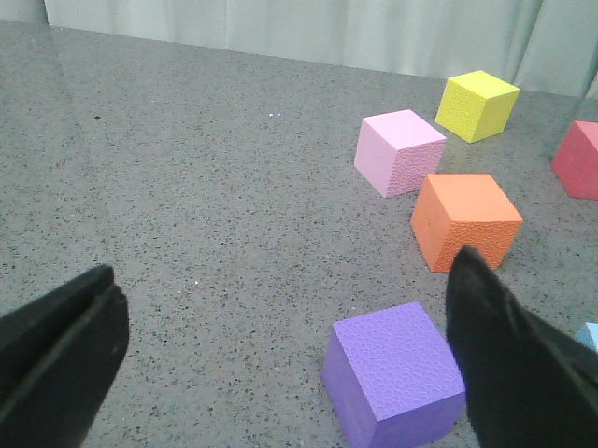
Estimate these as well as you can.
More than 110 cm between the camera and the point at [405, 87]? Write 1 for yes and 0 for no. 0
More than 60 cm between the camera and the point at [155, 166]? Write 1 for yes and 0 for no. 0
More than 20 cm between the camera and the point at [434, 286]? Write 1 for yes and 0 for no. 1
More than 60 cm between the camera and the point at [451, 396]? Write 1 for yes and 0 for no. 0
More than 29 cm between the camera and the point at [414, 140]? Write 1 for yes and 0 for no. 1
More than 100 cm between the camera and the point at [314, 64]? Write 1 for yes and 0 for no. 0
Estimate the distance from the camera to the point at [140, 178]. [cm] 45.7 cm
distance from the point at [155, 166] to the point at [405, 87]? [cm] 38.7 cm
